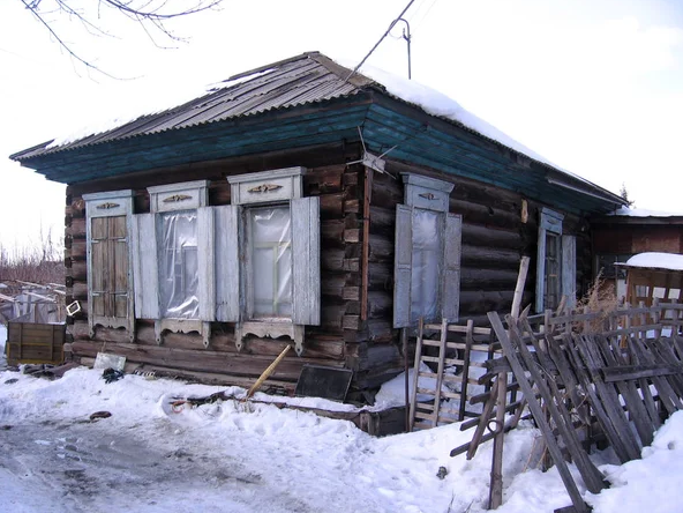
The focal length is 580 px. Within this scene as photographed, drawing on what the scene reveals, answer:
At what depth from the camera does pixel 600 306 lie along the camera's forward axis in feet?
25.5

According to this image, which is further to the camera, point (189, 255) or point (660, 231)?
point (660, 231)

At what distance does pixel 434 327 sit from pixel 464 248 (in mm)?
2332

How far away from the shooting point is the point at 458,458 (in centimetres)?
469

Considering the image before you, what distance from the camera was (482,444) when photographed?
4.64 m

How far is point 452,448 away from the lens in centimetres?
485

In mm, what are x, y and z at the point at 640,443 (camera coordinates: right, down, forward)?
(2386, 1485, 4615)

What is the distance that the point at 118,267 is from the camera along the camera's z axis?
852 cm

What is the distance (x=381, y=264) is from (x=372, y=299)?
443 mm

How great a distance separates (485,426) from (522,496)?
1.87 feet

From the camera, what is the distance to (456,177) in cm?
808

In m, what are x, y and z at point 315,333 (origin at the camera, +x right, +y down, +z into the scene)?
(-0.30, 0.88, 6.66)

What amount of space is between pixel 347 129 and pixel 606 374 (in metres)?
3.50

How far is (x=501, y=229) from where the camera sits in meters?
9.23

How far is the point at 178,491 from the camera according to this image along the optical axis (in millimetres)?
4420

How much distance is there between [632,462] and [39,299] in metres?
15.6

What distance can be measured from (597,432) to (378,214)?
10.4 ft

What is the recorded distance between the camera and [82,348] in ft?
29.8

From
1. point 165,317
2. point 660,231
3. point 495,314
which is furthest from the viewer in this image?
point 660,231

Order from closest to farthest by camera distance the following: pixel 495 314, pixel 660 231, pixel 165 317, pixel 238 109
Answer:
pixel 495 314, pixel 238 109, pixel 165 317, pixel 660 231

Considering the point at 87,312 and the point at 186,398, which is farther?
the point at 87,312

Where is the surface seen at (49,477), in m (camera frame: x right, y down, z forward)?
(-2.37, 1.79, 4.70)
